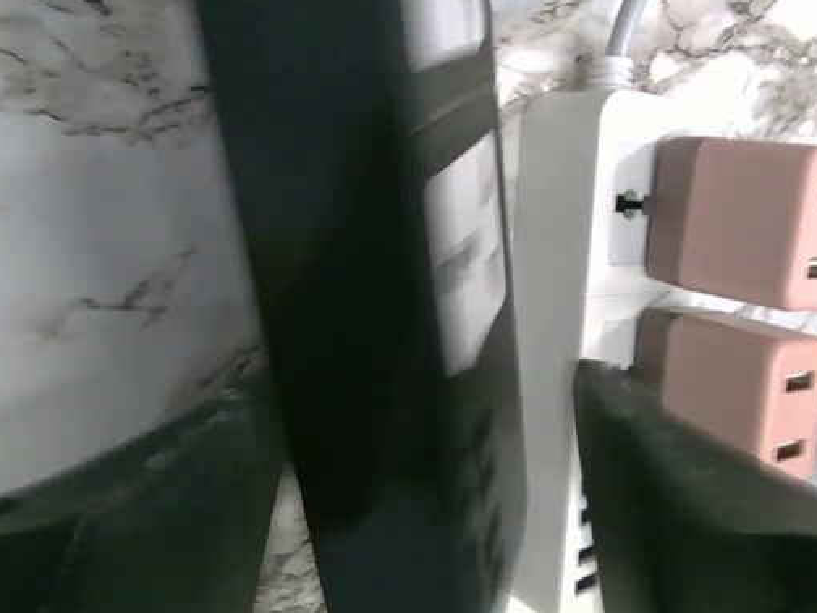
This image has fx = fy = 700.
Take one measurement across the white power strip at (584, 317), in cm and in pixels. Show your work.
Physical size ≈ 15.1 cm
Opposite edges: (530, 606), (628, 91)
Size in pixels = √((628 - 530)² + (606 - 91)²) = 524 px
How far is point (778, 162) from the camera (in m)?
0.162
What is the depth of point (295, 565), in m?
0.181
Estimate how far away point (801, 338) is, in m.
0.173
